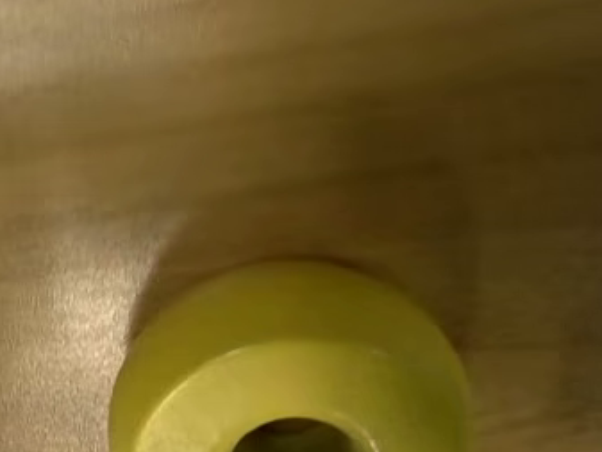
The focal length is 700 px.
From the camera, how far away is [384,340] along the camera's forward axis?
8.2cm

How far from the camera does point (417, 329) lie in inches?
3.37

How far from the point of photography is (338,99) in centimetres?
8.8

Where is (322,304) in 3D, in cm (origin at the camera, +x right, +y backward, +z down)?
(0.2, -8.2, 0.9)

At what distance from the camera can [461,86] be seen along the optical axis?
89mm

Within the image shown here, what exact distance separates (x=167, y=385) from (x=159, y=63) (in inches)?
1.50

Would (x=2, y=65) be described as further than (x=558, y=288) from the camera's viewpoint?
No

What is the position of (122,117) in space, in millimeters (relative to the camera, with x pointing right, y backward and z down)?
(-22, -86, -13)

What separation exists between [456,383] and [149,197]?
4.5cm

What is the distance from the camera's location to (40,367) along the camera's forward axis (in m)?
0.099

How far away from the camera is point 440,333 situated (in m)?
0.090

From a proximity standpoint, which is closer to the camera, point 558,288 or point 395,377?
point 395,377

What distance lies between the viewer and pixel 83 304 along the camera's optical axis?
0.095 meters

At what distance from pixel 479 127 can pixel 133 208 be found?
45mm

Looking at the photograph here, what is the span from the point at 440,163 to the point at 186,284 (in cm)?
3.7

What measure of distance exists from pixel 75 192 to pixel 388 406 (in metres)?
0.047

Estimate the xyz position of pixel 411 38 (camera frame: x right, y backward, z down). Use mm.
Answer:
(13, -86, -22)

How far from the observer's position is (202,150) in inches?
3.48

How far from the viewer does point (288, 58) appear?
8.5 cm
